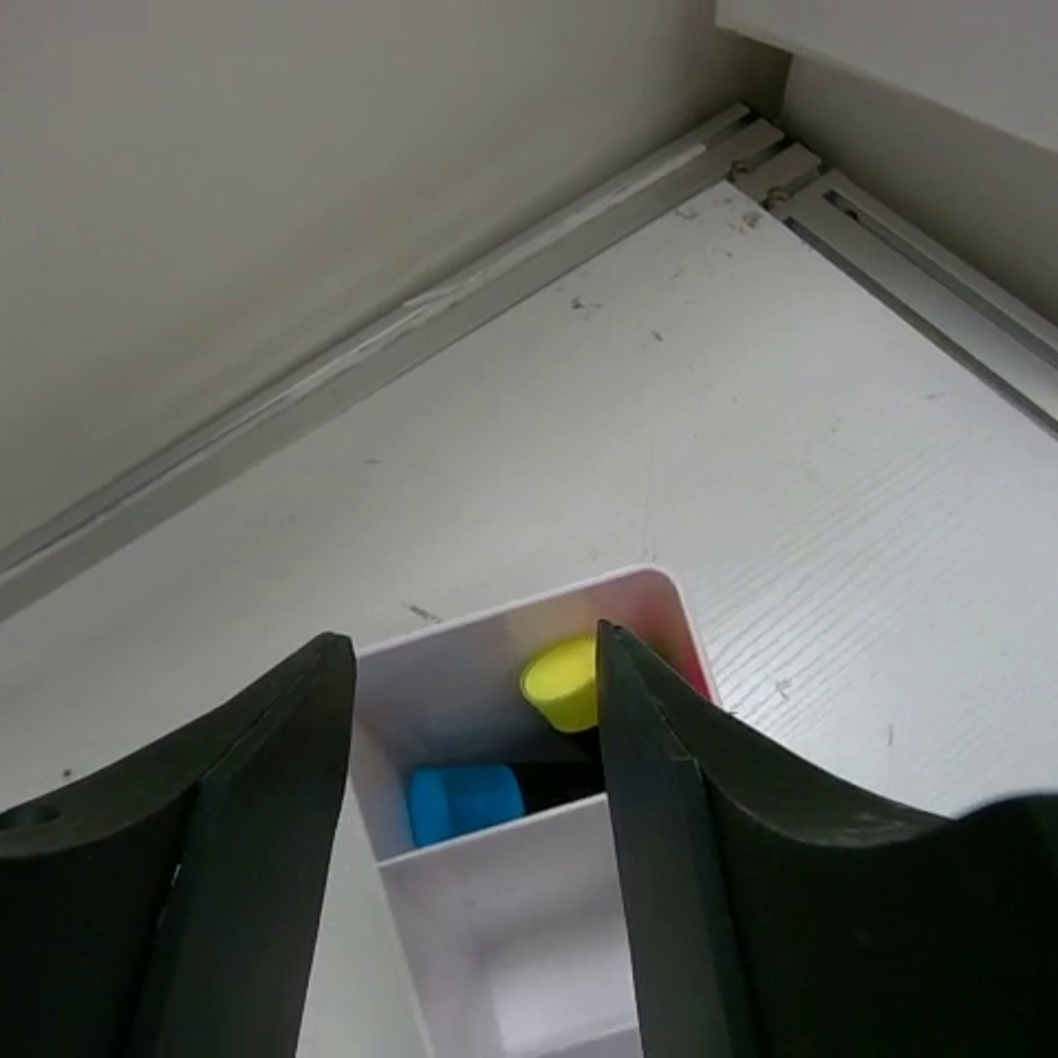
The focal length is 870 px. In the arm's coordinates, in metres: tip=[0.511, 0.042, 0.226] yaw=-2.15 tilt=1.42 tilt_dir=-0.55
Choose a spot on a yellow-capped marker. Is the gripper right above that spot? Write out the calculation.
Yellow-capped marker: pixel (560, 677)
Going straight down, the gripper lands at: (587, 862)
Gap right in the image ≈ 0.004 m
Gap up in the image ≈ 0.029 m
Image right, in the arm's axes = (cos(yaw), sin(yaw)) = (cos(-2.15), sin(-2.15)) = (-0.547, -0.837)
Image up, in the arm's axes = (-sin(yaw), cos(yaw)) = (0.837, -0.547)
Move = gap right × image right + gap up × image up = 0.004 × (-0.547, -0.837) + 0.029 × (0.837, -0.547) = (0.022, -0.019) m
Target = tip + move = (0.511, 0.042) + (0.022, -0.019) = (0.533, 0.023) m
Distance to move = √(0.022² + (-0.019)²) = 0.029 m
Lined up (within 0.02 m)? 0.029 ≥ 0.02, so no
